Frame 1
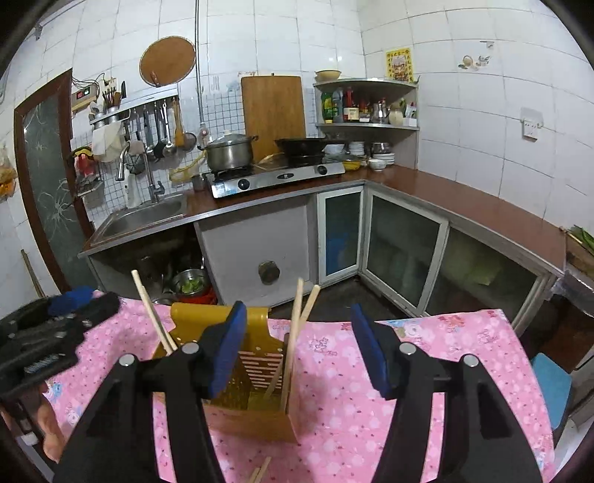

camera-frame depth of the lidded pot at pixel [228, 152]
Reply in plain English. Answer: I'd estimate 101.3 cm.
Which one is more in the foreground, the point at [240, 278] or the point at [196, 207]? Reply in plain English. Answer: Going with the point at [196, 207].
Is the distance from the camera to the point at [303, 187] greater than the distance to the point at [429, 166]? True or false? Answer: false
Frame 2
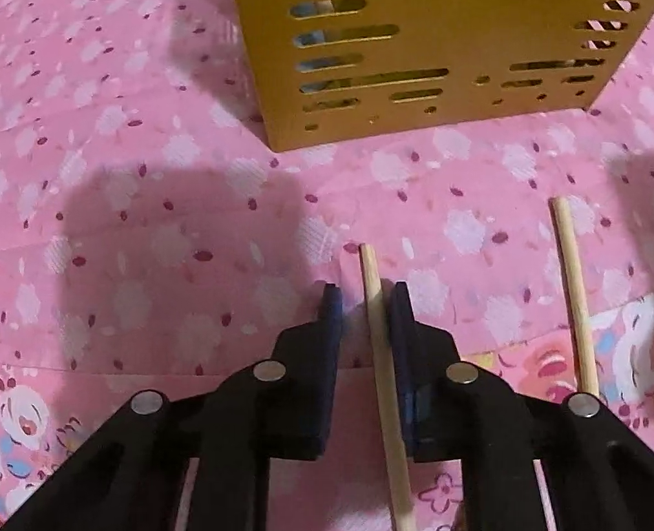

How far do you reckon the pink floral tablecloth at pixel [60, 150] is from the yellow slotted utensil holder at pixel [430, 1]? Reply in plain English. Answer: I get 16.2 cm.
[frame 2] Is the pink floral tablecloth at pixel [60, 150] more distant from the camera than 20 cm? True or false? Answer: false
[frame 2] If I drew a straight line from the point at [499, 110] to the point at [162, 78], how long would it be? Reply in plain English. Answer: Straight line: 14.7 cm.
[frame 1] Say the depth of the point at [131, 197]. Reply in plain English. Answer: The point at [131, 197] sits about 112.2 cm away.
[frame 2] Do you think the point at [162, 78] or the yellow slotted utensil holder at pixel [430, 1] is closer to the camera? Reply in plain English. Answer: The yellow slotted utensil holder at pixel [430, 1] is closest.
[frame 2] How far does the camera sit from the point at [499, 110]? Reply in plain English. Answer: Somewhere near 14.1 cm.
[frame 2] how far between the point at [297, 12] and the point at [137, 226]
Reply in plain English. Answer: About 9.4 cm apart.
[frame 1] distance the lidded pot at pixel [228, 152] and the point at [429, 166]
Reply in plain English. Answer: Best guess: 130.1 cm.
